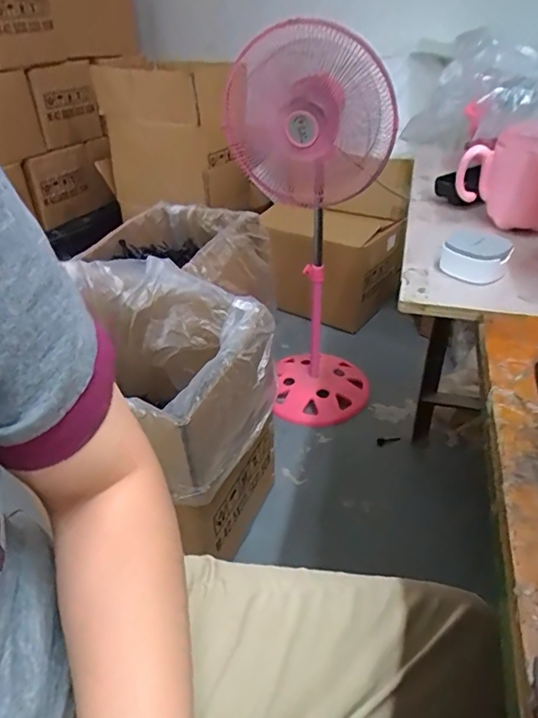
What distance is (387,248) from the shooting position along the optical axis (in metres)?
1.550

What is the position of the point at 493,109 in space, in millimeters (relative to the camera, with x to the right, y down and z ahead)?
(224, -248, 504)

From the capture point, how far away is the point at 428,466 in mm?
1200

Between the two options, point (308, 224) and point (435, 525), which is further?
point (308, 224)

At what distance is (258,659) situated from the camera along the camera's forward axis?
0.329 meters

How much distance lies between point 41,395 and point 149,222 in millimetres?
1303

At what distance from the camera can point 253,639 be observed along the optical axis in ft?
1.101

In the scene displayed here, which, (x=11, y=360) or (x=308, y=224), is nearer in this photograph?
(x=11, y=360)

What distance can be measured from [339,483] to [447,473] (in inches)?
9.86

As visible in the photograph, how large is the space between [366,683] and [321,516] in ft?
2.631

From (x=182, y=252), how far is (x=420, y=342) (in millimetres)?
795

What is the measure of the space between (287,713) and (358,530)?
2.674 ft

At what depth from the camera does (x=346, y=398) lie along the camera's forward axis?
1.366 meters

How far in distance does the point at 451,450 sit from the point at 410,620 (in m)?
0.919

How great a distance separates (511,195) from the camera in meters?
0.542

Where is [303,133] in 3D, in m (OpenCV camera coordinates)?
(0.067, -0.431, 0.968)

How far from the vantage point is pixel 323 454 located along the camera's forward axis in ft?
4.097

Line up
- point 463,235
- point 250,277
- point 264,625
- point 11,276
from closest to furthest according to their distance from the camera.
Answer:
point 11,276
point 264,625
point 463,235
point 250,277

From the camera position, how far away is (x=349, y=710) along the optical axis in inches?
12.86

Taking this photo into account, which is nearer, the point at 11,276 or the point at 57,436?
the point at 11,276

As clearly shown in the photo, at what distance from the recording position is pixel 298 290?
163.5 centimetres

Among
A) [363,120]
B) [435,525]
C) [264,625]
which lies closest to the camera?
[264,625]

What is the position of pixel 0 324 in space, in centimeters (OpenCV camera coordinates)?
(-10.7, -1.4, 20.1)
